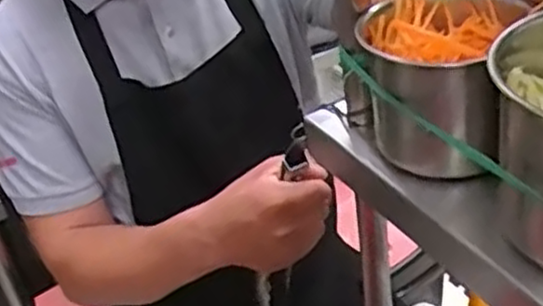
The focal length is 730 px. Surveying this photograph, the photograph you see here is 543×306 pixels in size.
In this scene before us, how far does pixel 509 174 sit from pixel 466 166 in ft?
0.20

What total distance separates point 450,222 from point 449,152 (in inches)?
2.00

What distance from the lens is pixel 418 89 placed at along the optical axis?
46.1 centimetres

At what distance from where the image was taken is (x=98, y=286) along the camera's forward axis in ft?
2.50

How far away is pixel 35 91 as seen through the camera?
0.79 meters

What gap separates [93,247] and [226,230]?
0.571 ft

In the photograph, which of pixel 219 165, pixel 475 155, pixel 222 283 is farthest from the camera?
pixel 222 283

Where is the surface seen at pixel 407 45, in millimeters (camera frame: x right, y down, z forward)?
(92, -73, 489)

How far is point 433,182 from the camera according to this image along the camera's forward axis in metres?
0.49

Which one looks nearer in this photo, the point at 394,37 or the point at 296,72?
the point at 394,37

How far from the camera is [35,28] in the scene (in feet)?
2.57

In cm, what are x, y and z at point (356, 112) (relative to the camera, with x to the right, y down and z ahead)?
(6.4, -3.0, 54.6)

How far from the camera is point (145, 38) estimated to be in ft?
2.67

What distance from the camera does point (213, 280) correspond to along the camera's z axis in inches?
43.13

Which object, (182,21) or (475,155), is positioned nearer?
(475,155)

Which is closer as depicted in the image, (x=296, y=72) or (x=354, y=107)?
(x=354, y=107)

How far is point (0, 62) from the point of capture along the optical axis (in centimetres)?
77.6

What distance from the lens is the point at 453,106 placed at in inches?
17.87

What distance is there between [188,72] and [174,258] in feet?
0.72

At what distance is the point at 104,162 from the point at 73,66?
0.11 meters

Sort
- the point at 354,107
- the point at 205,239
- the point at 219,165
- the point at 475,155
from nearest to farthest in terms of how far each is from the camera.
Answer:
the point at 475,155 → the point at 354,107 → the point at 205,239 → the point at 219,165

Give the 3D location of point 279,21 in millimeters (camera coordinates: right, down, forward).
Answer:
(10, -146, 816)

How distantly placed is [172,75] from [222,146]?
11.9cm
